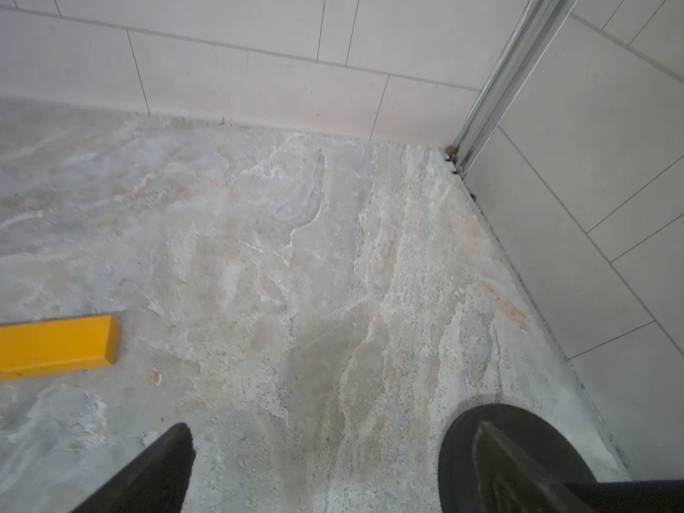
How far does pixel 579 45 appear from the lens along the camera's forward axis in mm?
331

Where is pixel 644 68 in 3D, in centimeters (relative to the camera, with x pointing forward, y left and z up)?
(27.7, -26.4, 15.3)

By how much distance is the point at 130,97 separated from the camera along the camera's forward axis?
34.9 centimetres

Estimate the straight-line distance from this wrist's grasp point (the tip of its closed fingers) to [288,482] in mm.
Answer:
114

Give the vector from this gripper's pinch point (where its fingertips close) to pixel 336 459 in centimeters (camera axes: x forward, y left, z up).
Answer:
(9.4, 0.0, -7.1)

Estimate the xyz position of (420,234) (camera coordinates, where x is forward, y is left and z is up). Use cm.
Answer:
(34.2, -8.9, 2.3)

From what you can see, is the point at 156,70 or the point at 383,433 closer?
the point at 383,433

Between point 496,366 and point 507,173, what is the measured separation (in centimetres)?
25.7

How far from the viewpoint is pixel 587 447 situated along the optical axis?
0.758 ft

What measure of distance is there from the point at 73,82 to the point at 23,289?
25.4 cm

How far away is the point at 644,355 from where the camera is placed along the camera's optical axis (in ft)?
0.845

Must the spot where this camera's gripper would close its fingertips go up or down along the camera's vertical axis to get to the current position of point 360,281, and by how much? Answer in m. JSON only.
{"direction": "up", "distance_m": 0.031}

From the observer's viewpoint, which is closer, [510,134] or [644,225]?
[644,225]

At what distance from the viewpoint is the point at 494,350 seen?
268 mm

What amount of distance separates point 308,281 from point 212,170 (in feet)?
0.573

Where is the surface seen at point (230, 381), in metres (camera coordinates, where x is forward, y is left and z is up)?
(0.199, 0.081, -0.084)

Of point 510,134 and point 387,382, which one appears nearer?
point 387,382

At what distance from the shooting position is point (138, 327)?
0.206m

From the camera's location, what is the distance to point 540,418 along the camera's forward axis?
0.223 metres

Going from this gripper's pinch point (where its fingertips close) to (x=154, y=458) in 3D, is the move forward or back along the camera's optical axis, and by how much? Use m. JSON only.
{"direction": "back", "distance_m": 0.020}

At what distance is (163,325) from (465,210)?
0.363 m

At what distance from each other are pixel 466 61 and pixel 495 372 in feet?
1.235

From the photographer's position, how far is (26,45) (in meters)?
0.298

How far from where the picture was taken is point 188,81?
35.7 centimetres

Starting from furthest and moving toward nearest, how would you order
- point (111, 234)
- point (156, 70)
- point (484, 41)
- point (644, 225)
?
point (484, 41), point (156, 70), point (644, 225), point (111, 234)

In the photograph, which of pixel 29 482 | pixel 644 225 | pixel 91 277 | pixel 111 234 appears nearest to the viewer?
pixel 29 482

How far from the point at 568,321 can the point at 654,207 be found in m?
0.120
